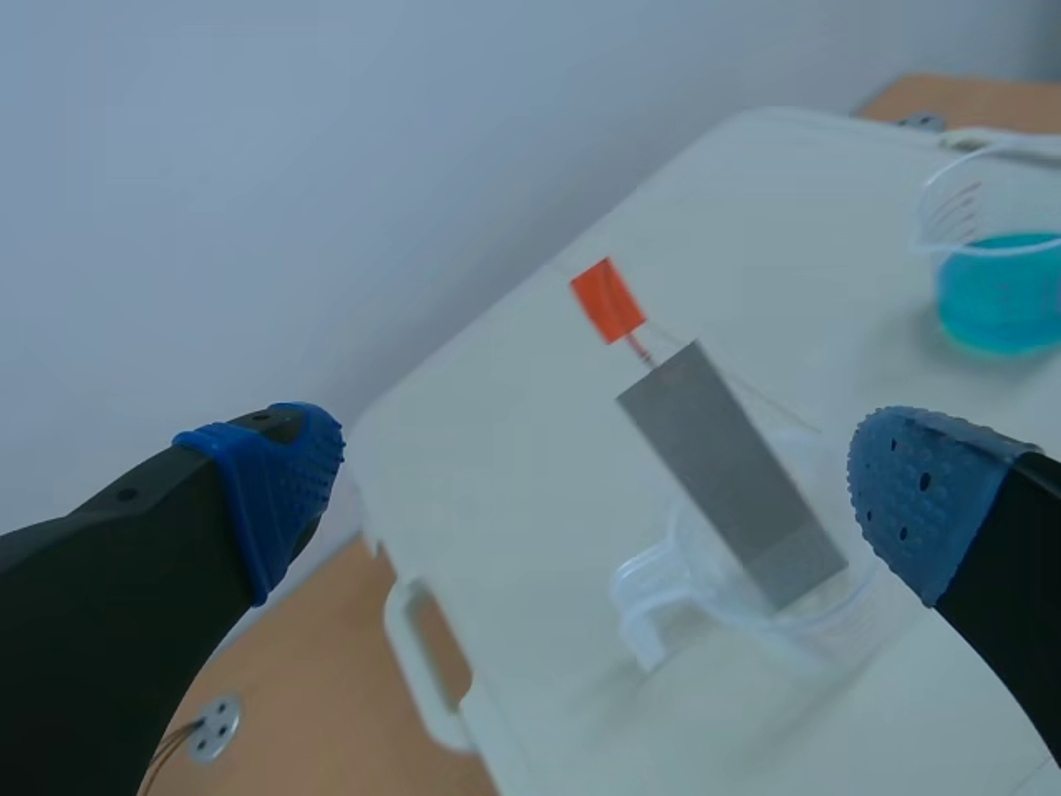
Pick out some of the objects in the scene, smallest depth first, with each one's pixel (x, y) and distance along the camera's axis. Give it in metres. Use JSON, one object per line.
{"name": "gray metal plate", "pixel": [683, 408], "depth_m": 0.289}
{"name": "clear plastic beaker", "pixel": [838, 624], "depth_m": 0.317}
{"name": "blue liquid", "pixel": [992, 304], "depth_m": 0.350}
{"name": "clear plastic beaker", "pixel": [988, 223], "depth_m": 0.386}
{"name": "white plastic board", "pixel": [504, 476], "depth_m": 0.486}

